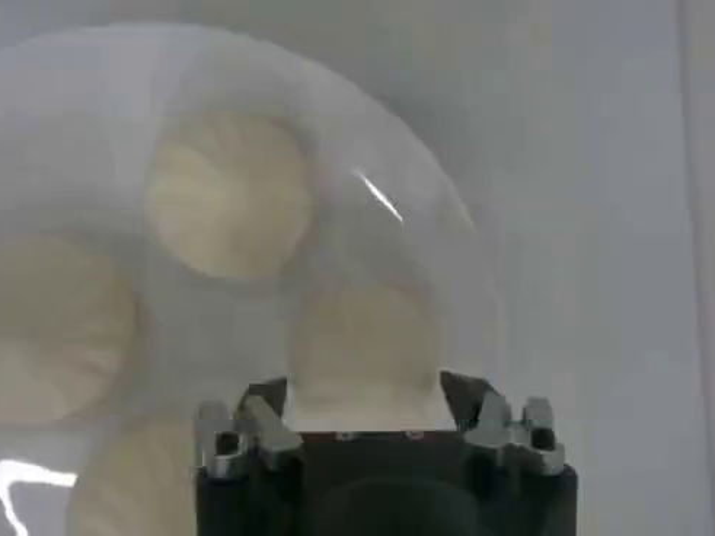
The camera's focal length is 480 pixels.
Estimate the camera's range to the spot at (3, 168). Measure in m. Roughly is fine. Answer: 0.19 m or so.
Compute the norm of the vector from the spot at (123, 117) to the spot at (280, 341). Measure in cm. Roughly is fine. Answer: Roughly 13 cm in a straight line.
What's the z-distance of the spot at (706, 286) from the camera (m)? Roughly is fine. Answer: It's about 0.33 m away.
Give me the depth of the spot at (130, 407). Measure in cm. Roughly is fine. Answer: It's roughly 21 cm from the lens.
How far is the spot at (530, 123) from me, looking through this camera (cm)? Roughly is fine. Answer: The depth is 30 cm.
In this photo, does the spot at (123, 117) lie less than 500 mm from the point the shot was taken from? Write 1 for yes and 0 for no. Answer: 1
